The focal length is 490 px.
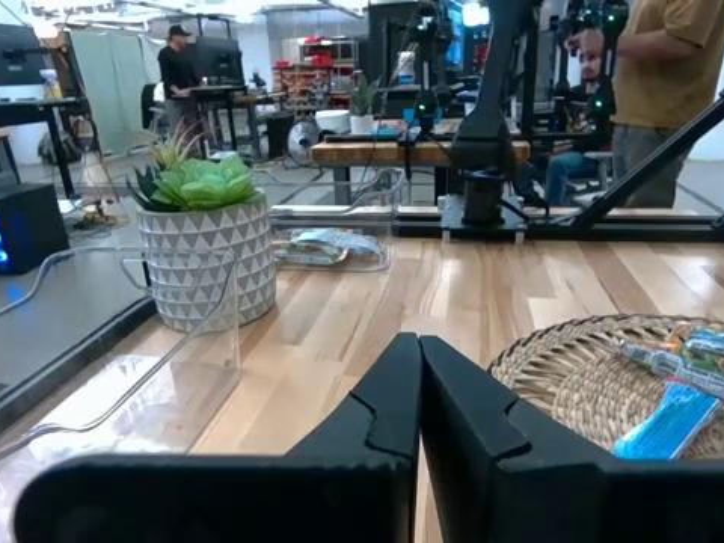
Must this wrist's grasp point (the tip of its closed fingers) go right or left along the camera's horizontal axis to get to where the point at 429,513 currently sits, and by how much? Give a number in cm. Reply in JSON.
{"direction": "right", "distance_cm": 2.6}

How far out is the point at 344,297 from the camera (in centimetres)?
57.2

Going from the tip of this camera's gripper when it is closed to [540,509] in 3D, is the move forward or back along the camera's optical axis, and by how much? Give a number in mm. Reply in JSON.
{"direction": "back", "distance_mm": 63}

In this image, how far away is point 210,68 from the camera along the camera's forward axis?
4924 millimetres

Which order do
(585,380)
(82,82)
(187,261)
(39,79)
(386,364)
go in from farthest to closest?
1. (82,82)
2. (39,79)
3. (187,261)
4. (585,380)
5. (386,364)

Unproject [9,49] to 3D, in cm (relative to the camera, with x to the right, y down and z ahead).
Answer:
(-271.9, -172.0, 385.3)

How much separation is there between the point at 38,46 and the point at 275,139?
2.228 m

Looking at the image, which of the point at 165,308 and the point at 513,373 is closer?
the point at 513,373

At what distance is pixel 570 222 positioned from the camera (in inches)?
28.26

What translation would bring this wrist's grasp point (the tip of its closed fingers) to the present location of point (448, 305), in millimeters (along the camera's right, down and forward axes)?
(83, 18, 432)

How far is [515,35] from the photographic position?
696mm

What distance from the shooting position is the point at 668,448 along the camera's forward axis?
28.3 cm

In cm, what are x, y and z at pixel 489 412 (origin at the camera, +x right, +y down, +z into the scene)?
(1.8, 2.0, 6.8)

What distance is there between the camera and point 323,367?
0.437m

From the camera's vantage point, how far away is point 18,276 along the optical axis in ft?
10.830

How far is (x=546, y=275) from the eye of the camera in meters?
0.603

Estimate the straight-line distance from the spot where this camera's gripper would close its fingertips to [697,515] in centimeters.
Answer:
7.5

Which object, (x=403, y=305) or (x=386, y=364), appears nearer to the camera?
(x=386, y=364)

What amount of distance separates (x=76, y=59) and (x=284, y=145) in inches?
82.42

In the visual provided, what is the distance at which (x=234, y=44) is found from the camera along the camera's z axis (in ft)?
16.314

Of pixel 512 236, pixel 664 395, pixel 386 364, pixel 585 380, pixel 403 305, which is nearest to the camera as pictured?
pixel 386 364

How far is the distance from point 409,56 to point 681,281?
130.11 inches

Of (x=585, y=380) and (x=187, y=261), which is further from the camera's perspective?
(x=187, y=261)

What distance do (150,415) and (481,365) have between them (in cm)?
27.5

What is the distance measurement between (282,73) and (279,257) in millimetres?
4885

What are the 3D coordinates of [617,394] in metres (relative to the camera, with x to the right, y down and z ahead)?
(0.197, 0.095, 0.367)

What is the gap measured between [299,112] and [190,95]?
1099 millimetres
